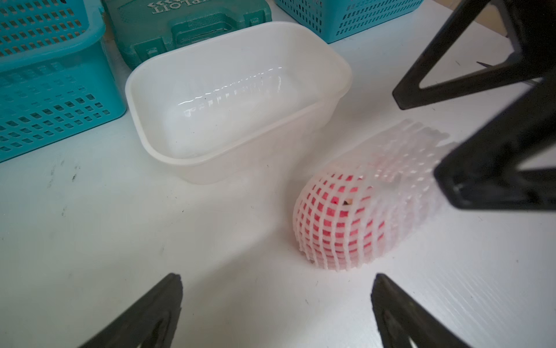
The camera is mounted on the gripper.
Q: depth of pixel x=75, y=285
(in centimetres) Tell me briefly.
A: Roughly 18 centimeters.
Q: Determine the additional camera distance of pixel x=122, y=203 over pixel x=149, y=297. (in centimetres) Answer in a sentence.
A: I'd say 14 centimeters.
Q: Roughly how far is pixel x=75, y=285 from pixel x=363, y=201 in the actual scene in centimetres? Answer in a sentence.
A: I'd say 26 centimeters.
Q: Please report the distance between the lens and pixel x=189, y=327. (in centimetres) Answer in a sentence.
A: The camera is 17 centimeters from pixel x=189, y=327.
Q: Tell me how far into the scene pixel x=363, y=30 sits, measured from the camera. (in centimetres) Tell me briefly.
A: Somewhere near 40 centimeters.
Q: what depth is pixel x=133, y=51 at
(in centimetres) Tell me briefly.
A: About 27 centimeters.
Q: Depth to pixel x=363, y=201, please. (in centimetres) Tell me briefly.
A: Looks like 13 centimeters.
